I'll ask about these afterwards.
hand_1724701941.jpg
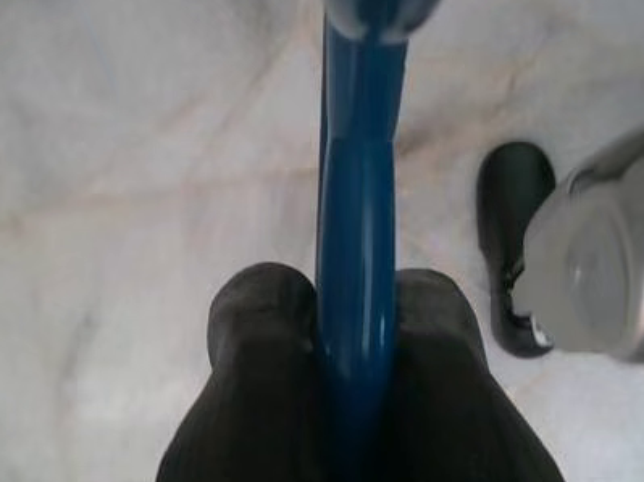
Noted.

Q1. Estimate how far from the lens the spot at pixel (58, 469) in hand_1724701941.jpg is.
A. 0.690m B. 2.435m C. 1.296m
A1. A.

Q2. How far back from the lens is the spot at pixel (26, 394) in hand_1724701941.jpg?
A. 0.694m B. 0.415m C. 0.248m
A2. A.

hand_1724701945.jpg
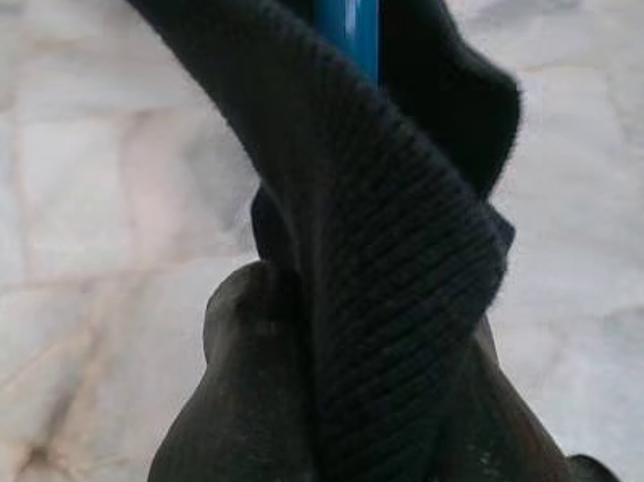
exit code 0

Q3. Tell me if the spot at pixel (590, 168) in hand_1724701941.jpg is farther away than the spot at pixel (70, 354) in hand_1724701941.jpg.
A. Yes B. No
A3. B.

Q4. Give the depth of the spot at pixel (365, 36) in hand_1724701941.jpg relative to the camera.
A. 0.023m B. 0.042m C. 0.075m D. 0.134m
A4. C.

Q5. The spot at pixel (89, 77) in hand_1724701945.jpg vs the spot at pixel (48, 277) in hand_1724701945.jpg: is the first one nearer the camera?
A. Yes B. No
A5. B.

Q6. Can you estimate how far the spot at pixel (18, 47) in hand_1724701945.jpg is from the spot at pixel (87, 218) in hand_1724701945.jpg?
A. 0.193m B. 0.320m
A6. B.

